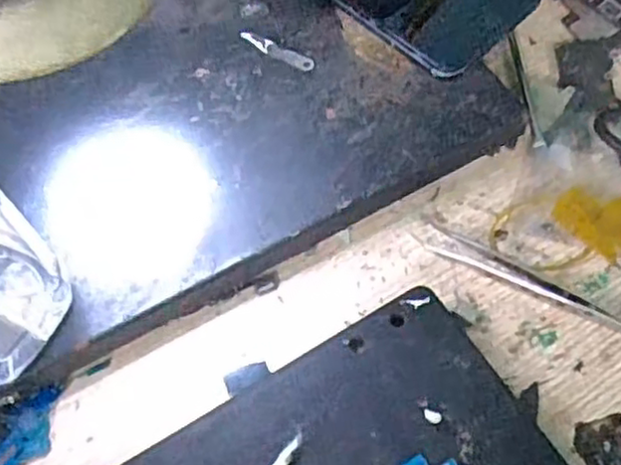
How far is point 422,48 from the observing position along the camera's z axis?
13.98 inches

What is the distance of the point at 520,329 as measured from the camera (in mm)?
309

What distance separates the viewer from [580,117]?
354 millimetres

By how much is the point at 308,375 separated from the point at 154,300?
70 mm

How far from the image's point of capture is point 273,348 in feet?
1.019

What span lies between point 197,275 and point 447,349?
10.7cm

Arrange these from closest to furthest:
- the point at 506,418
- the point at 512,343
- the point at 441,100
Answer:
the point at 506,418, the point at 512,343, the point at 441,100

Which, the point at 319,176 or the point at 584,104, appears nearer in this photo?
the point at 319,176

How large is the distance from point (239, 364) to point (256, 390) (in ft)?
0.081

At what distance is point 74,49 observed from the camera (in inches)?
7.97

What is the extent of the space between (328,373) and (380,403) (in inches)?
0.93

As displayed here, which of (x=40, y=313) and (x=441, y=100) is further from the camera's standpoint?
(x=441, y=100)

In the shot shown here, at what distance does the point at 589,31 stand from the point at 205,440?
0.286 meters

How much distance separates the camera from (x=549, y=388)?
29.5cm

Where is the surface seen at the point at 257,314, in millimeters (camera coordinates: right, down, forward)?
(-23, 36, 319)

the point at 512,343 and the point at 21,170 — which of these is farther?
the point at 21,170

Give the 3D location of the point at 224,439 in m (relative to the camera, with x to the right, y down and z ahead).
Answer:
(-0.033, 0.079, 0.275)

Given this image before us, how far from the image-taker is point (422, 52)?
35.4cm

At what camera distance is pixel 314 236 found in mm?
315

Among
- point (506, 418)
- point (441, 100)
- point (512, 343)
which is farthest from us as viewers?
point (441, 100)

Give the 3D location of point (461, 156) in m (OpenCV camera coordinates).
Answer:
(0.069, -0.035, 0.329)

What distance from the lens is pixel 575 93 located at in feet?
1.181
